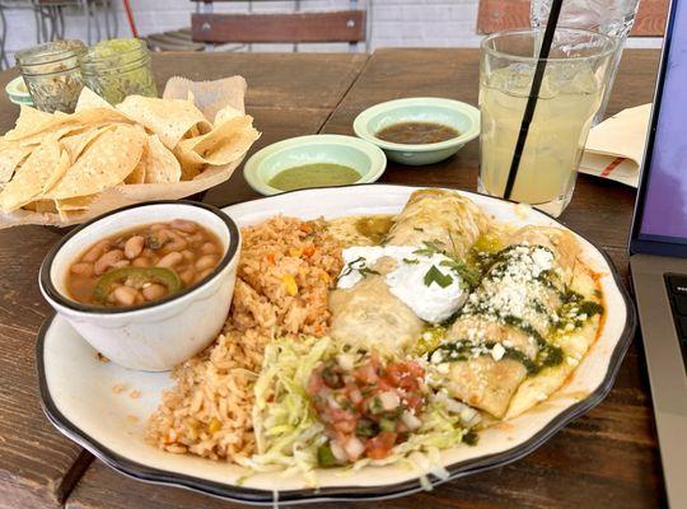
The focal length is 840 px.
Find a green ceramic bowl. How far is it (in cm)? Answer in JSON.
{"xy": [313, 154], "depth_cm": 65.4}
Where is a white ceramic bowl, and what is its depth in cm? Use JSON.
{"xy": [155, 318], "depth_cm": 42.7}
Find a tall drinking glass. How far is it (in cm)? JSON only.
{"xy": [550, 111], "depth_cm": 56.1}
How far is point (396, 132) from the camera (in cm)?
67.8
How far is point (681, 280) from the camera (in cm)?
47.8
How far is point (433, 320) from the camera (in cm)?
47.8
